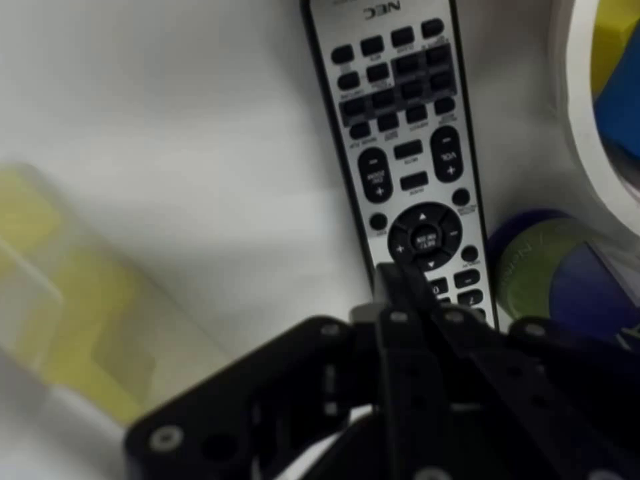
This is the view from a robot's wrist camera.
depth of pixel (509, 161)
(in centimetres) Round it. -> about 21cm
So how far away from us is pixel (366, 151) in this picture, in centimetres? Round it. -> about 19cm
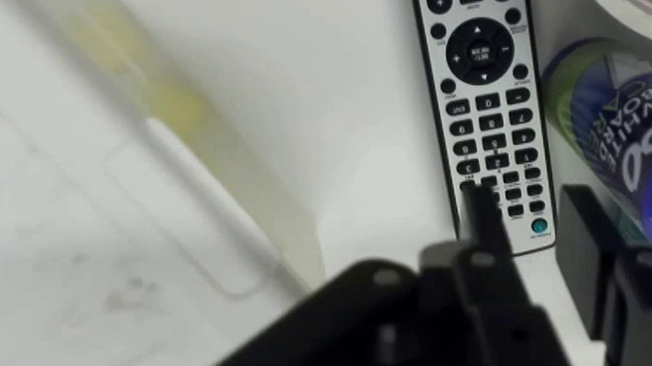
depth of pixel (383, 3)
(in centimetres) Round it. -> about 31cm
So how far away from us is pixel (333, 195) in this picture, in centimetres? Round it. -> about 34cm
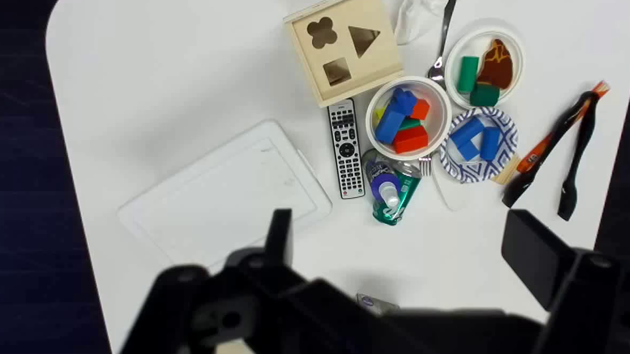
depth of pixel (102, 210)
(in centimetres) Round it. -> about 81cm
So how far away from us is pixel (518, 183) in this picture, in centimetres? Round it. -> about 81cm
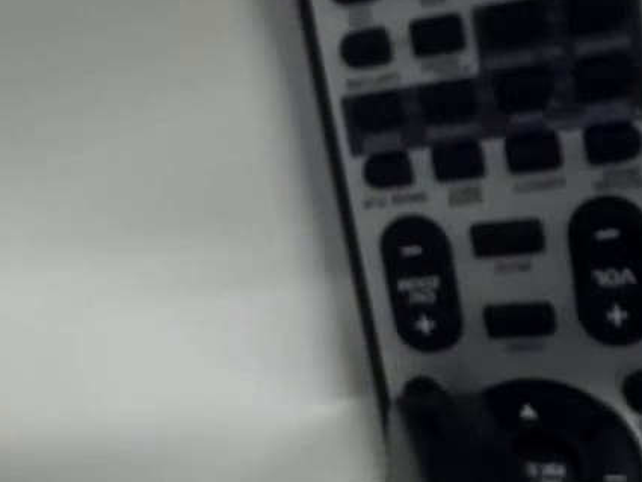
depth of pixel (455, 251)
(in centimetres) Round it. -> about 17cm
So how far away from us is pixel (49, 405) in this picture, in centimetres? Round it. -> about 18cm
